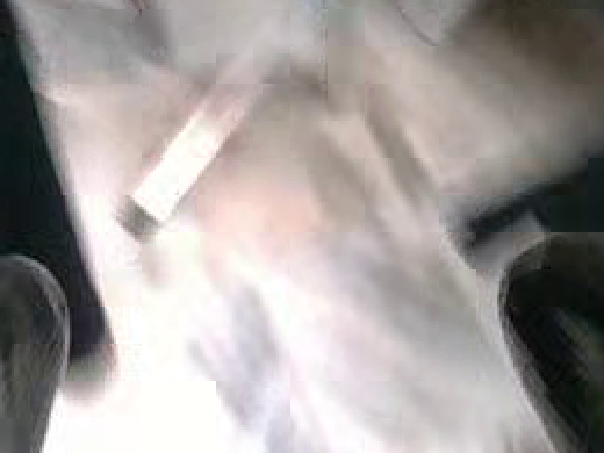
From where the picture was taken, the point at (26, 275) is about 0.085 m away.
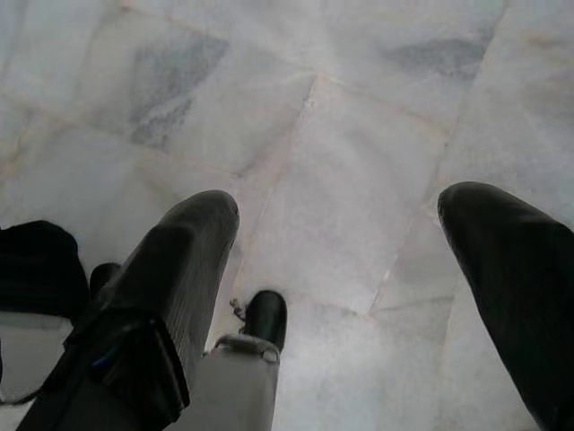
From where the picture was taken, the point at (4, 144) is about 0.674 m away.
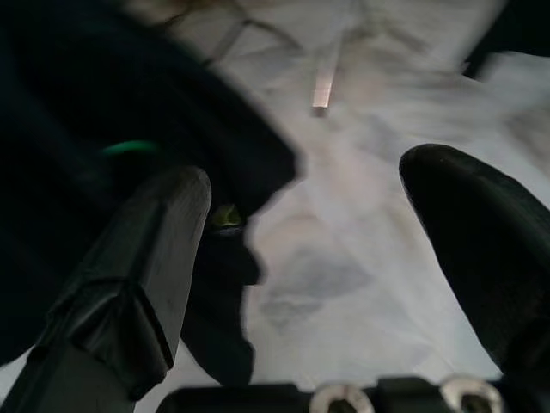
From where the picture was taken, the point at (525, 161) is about 0.843 m away.
